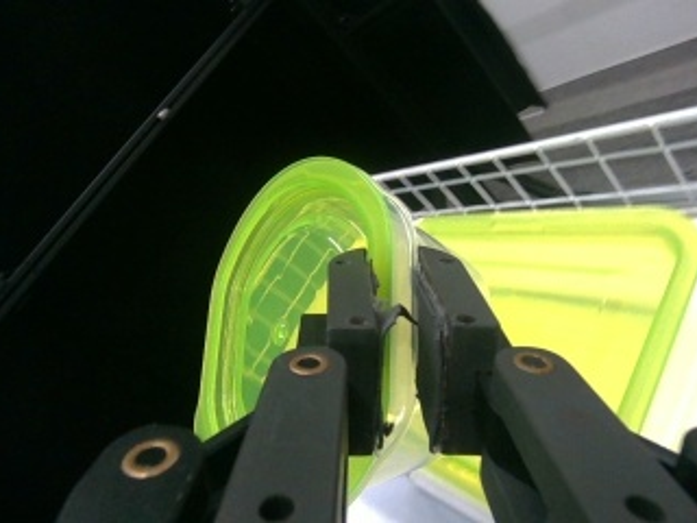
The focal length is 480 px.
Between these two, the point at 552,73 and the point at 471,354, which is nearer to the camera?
the point at 471,354

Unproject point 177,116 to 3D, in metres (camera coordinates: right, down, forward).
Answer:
(-0.412, -0.350, 1.139)

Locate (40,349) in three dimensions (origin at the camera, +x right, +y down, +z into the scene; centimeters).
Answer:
(-66.3, 19.0, 101.4)

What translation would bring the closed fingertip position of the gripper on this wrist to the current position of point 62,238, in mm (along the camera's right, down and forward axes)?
(-626, -56, 903)

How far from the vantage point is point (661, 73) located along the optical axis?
4.769 ft

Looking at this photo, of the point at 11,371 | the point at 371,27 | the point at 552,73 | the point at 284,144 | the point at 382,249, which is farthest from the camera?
the point at 552,73

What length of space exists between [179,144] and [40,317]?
49.4cm

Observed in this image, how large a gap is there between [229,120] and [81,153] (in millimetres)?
353

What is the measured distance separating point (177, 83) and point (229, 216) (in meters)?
0.342

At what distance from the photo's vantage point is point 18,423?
1.000 meters

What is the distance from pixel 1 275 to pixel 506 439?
116.1 centimetres

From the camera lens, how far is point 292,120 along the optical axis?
1.302 m

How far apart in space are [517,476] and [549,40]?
188.6 cm

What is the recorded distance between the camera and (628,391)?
126mm

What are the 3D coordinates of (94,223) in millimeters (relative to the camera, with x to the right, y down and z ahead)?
(-568, -86, 1058)

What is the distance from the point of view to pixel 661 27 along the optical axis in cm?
143.8

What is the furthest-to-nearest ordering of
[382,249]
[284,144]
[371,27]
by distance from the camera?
[371,27], [284,144], [382,249]

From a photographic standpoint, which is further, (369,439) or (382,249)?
(382,249)

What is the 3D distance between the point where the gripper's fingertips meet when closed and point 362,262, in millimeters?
16

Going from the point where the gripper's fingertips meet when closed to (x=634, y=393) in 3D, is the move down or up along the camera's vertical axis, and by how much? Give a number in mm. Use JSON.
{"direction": "down", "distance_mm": 28}

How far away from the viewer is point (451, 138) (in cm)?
159.2

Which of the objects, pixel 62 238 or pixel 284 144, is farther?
pixel 284 144

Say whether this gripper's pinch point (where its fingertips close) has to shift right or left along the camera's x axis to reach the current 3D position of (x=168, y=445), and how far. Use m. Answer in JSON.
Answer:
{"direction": "left", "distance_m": 0.032}

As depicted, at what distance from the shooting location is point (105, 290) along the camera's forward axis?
1.077 m

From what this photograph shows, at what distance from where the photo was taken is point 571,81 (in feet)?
5.693

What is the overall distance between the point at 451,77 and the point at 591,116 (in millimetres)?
516

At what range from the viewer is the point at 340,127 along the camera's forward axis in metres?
1.386
